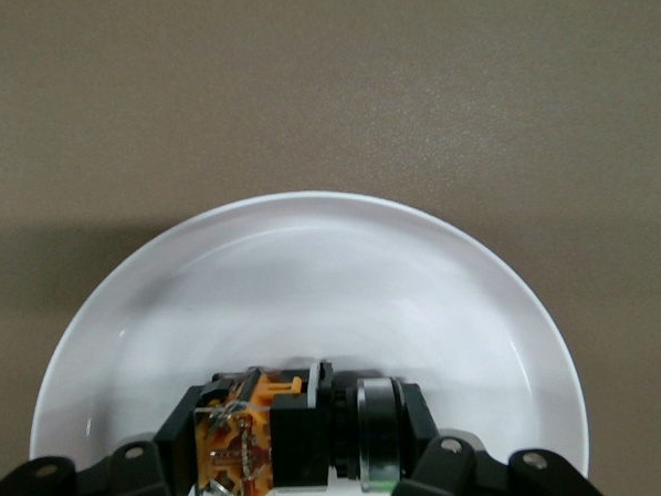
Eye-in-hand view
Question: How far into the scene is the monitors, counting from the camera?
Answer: monitors not found

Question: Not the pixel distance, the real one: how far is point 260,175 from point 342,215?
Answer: roughly 1.3 in

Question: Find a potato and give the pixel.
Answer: not in this picture

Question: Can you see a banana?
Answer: nope

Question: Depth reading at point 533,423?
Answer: roughly 6.1 in

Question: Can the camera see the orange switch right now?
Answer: yep

